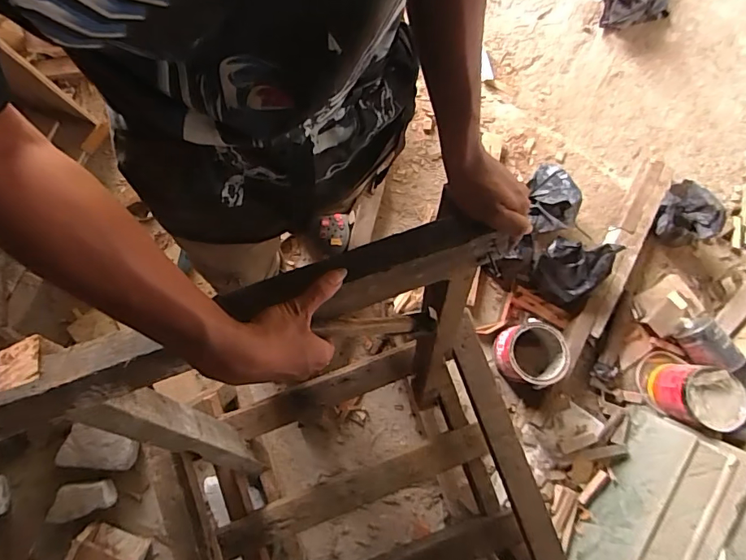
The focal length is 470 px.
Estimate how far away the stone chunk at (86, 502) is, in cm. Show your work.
Edges: (50, 507), (118, 496)
Real span ≈ 17.6 cm
Span in pixels = √((118 − 50)² + (507 − 496)²) = 69 px
Distance = focal length × real span / span in pixels = 470 × 17.6 / 69 = 119.9 cm
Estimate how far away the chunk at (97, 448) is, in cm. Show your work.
Edges: (61, 443), (135, 463)
Real span ≈ 19.5 cm
Span in pixels = √((135 − 61)² + (463 − 443)²) = 77 px
Distance = focal length × real span / span in pixels = 470 × 19.5 / 77 = 119.0 cm
